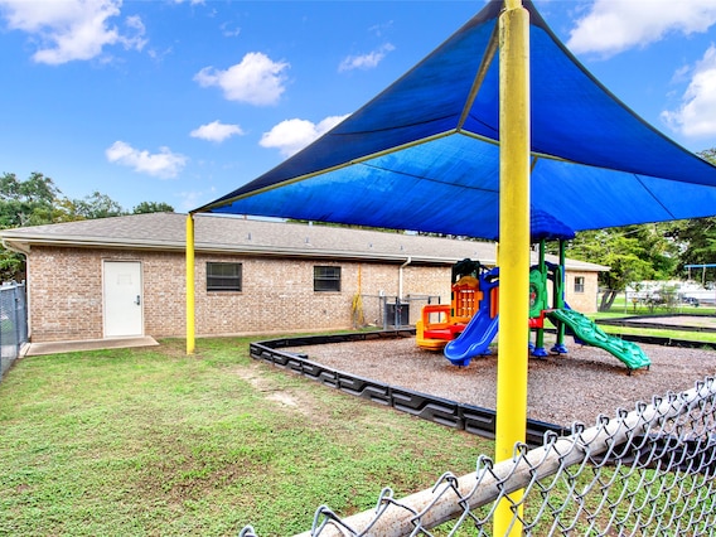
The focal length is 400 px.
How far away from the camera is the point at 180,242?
10549 mm

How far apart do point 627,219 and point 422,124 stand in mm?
6773

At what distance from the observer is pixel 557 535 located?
100 inches

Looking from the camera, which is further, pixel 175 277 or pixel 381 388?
pixel 175 277

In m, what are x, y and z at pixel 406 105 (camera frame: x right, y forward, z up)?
(0.46, 3.82, 1.55)

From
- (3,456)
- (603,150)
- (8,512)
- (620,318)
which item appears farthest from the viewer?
(620,318)

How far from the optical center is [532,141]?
201 inches

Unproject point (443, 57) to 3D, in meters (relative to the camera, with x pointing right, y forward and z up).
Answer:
(0.64, 3.01, 1.58)

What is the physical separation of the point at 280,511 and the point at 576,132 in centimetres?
449

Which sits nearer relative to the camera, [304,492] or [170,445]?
[304,492]

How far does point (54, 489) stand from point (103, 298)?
815cm

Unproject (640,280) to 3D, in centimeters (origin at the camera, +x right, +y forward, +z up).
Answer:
(1771, 2528, -75)

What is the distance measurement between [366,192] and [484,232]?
4816mm

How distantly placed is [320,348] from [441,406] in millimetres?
5213

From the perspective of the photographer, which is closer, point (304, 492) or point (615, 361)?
point (304, 492)

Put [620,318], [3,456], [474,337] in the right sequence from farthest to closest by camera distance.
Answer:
[620,318] > [474,337] > [3,456]

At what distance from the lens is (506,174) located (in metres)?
1.82

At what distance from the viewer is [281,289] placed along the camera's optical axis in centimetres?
1225

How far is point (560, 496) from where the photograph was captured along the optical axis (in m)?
2.91

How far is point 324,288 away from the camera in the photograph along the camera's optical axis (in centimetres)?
1310

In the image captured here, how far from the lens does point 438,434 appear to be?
4.13 meters

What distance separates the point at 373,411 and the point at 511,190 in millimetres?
3724

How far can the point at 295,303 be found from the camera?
12483 mm
